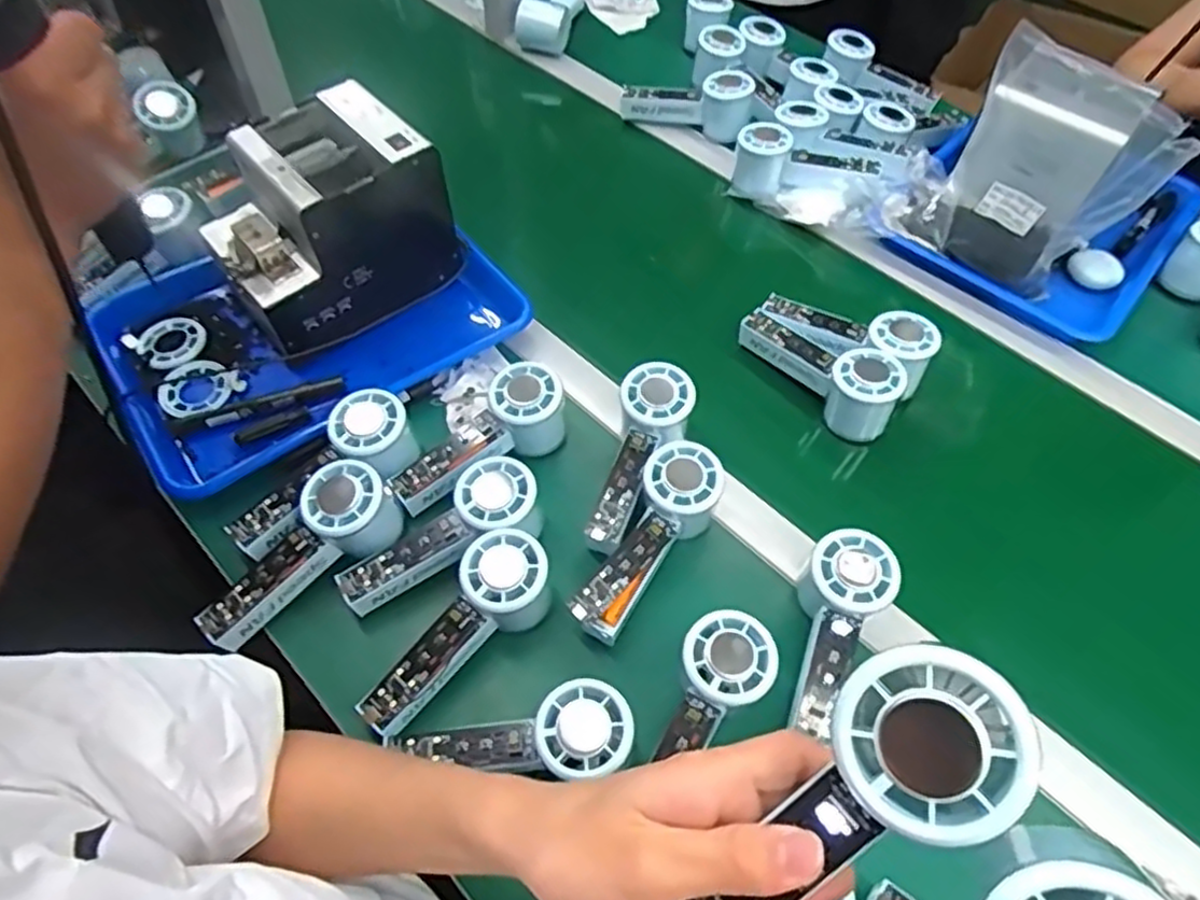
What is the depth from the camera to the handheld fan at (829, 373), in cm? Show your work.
Edges: (740, 323), (893, 413)
Physical span across the view: about 15.4 cm
Span in the image = sqrt((893 - 740)^2 + (413 - 323)^2) = 178 px
Focal length: about 740 px
Distance = focal length * physical span / span in the image = 740 * 15.4 / 178 = 64.0 cm
